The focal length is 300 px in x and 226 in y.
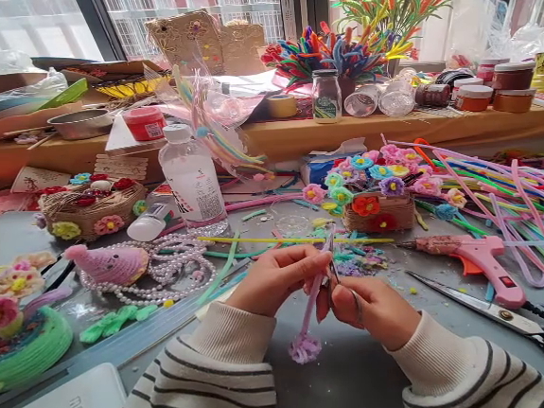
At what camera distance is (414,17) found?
0.712m

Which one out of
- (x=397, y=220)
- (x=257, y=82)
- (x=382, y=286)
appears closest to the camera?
(x=382, y=286)

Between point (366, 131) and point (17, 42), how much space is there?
1.274 m

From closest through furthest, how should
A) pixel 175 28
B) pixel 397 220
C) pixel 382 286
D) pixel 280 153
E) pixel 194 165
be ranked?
pixel 382 286, pixel 194 165, pixel 397 220, pixel 280 153, pixel 175 28

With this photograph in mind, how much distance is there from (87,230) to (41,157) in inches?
10.67

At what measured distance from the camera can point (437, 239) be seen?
0.390m

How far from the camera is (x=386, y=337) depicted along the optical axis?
245 millimetres

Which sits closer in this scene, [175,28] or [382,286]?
[382,286]

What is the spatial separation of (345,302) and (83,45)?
1.294m

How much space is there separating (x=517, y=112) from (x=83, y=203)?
773mm

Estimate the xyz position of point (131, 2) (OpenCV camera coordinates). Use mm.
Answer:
(-475, -885, 889)

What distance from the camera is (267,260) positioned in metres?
0.300

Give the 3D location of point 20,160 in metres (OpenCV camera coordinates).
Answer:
(-0.470, -0.117, 0.615)

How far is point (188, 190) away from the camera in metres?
0.410

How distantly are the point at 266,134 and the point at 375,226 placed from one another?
278mm

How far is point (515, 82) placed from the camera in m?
0.458

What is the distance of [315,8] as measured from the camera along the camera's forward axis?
2.665ft

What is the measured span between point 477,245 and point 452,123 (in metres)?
0.301

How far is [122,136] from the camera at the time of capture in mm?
533

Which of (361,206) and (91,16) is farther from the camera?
(91,16)

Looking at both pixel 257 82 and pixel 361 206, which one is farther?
pixel 257 82

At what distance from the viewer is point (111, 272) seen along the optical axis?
39.3cm

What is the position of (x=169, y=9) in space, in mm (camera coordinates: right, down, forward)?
(-354, -868, 894)
